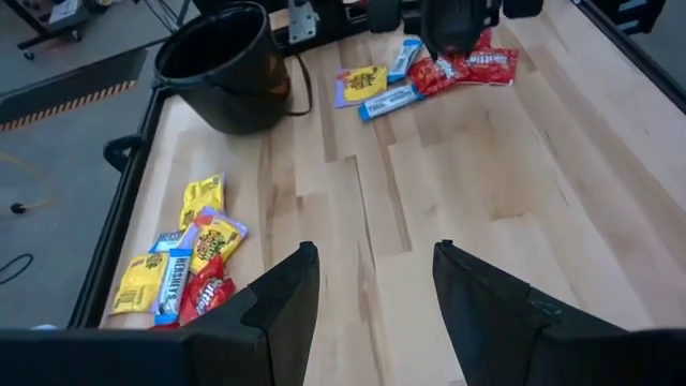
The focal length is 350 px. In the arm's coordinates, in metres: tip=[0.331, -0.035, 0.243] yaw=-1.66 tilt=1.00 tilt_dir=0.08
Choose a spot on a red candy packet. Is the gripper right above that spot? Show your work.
Red candy packet: pixel (210, 288)
Going straight down, the gripper lands at: (433, 379)
Error right in the image ≈ -0.237 m
Error up in the image ≈ 0.100 m
Image right, in the arm's axes = (cos(yaw), sin(yaw)) = (cos(-1.66), sin(-1.66)) = (-0.089, -0.996)
Image up, in the arm's axes = (-sin(yaw), cos(yaw)) = (0.996, -0.089)
Move = error right · image right + error up · image up = -0.237 · (-0.089, -0.996) + 0.100 · (0.996, -0.089) = (0.121, 0.227) m
Target = tip + move = (0.331, -0.035) + (0.121, 0.227) = (0.452, 0.192) m
Distance to move = √(0.121² + 0.227²) = 0.257 m
Lined up (within 0.02 m)? 0.257 ≥ 0.02, so no
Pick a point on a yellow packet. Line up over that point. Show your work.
Yellow packet: pixel (144, 275)
Going straight down, the gripper lands at: (433, 379)
Error right in the image ≈ -0.348 m
Error up in the image ≈ 0.133 m
Image right, in the arm's axes = (cos(yaw), sin(yaw)) = (cos(-1.66), sin(-1.66)) = (-0.089, -0.996)
Image up, in the arm's axes = (-sin(yaw), cos(yaw)) = (0.996, -0.089)
Move = error right · image right + error up · image up = -0.348 · (-0.089, -0.996) + 0.133 · (0.996, -0.089) = (0.163, 0.335) m
Target = tip + move = (0.331, -0.035) + (0.163, 0.335) = (0.494, 0.300) m
Distance to move = √(0.163² + 0.335²) = 0.373 m
Lined up to begin with (within 0.02 m)? 0.373 ≥ 0.02, so no
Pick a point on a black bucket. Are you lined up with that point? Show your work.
Black bucket: pixel (249, 82)
Going straight down, the gripper lands at: (433, 379)
Error right in the image ≈ -0.184 m
Error up in the image ≈ 0.348 m
Image right, in the arm's axes = (cos(yaw), sin(yaw)) = (cos(-1.66), sin(-1.66)) = (-0.089, -0.996)
Image up, in the arm's axes = (-sin(yaw), cos(yaw)) = (0.996, -0.089)
Move = error right · image right + error up · image up = -0.184 · (-0.089, -0.996) + 0.348 · (0.996, -0.089) = (0.363, 0.152) m
Target = tip + move = (0.331, -0.035) + (0.363, 0.152) = (0.694, 0.117) m
Distance to move = √(0.363² + 0.152²) = 0.394 m
Lined up (within 0.02 m)? 0.394 ≥ 0.02, so no
